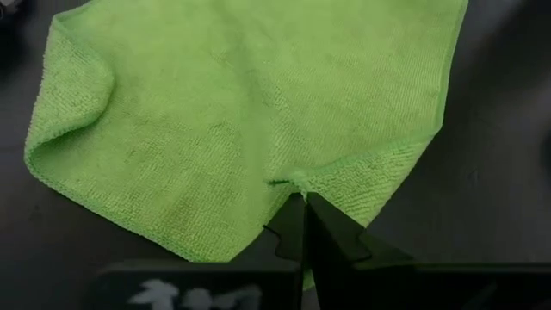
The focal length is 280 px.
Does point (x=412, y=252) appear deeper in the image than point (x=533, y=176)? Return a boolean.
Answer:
False
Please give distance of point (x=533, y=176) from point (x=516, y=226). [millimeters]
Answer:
51 millimeters or so.
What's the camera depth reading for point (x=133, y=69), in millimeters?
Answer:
The camera is 188 millimeters from point (x=133, y=69).
